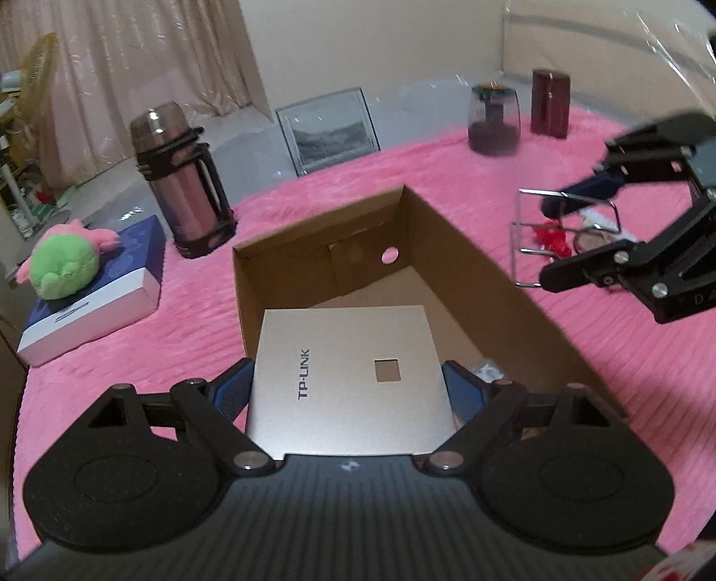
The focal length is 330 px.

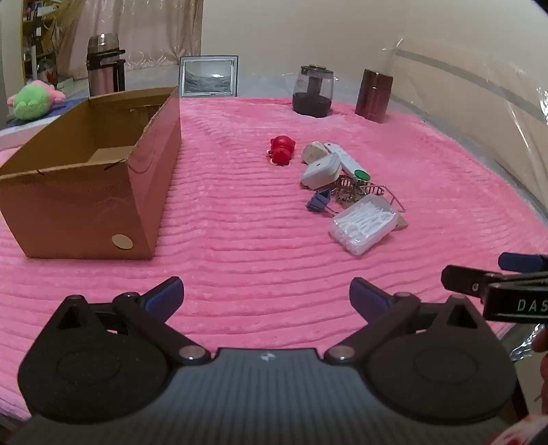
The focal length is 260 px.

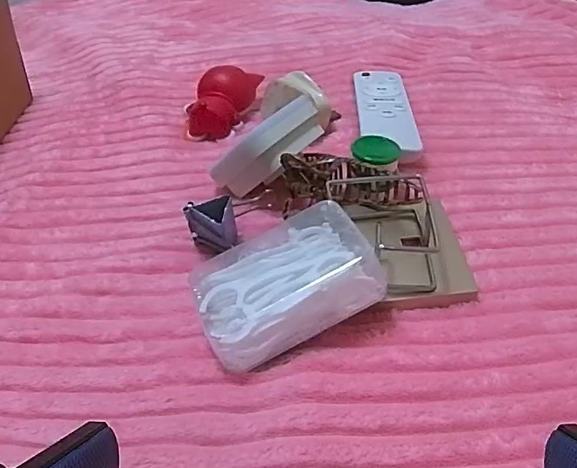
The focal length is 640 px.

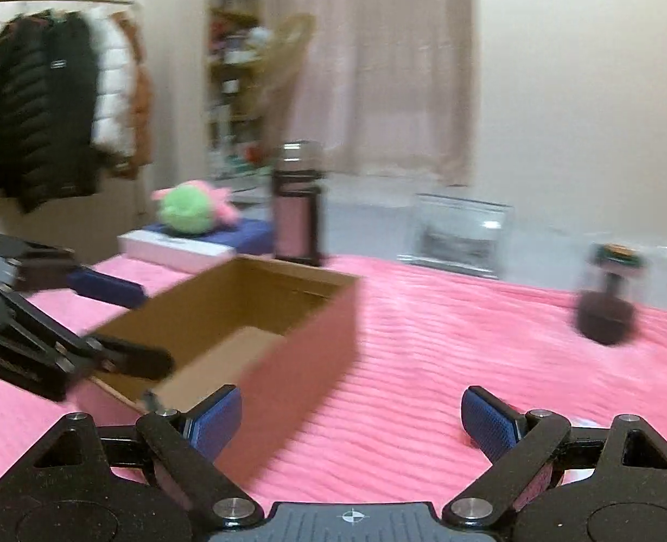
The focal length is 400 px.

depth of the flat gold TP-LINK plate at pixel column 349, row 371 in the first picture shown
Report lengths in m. It's 0.142 meters away.
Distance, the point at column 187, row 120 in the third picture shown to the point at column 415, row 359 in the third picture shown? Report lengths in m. Around 0.299 meters, point to point.
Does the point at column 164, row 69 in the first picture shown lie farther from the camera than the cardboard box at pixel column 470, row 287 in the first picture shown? yes
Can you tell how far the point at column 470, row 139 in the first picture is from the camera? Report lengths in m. Estimated at 0.670 meters.
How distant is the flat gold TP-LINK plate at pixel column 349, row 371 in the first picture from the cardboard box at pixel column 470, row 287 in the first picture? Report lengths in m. I'd say 0.208 meters.
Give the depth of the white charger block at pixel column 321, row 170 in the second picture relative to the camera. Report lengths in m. About 0.380 meters.
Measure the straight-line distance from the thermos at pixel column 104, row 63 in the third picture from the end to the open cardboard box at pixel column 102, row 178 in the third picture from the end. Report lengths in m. I get 0.620 meters.
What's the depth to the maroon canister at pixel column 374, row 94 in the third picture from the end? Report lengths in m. 0.743 meters.
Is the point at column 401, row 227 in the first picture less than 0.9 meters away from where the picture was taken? yes
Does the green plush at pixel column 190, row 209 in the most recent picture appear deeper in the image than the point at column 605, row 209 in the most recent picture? no
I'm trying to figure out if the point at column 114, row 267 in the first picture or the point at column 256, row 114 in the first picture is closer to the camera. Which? The closer one is the point at column 114, row 267 in the first picture.
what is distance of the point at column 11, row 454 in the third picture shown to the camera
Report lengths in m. It's roughly 0.264 meters from the lens.
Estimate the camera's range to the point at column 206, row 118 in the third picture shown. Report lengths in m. The camera is 0.479 meters from the point at column 206, row 118 in the third picture shown.
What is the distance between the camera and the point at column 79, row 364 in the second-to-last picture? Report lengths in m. Roughly 0.314 meters from the viewpoint.
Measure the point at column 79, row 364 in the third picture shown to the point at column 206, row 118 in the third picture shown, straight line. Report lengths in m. Roughly 0.227 meters in a straight line.
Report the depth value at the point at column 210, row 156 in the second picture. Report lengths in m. Estimated at 0.462 meters.
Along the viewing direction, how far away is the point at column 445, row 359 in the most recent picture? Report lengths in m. Maybe 0.539 meters.
